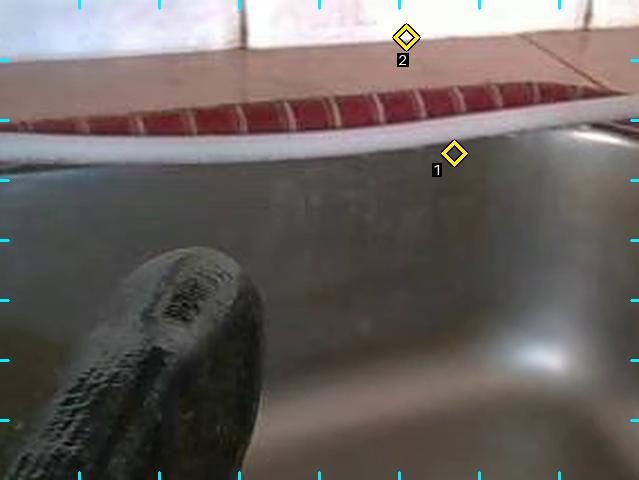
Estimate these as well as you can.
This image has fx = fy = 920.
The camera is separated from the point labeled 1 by 37.6 centimetres.
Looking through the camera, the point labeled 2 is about 44.7 centimetres away.
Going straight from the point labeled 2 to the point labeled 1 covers 9.7 centimetres.
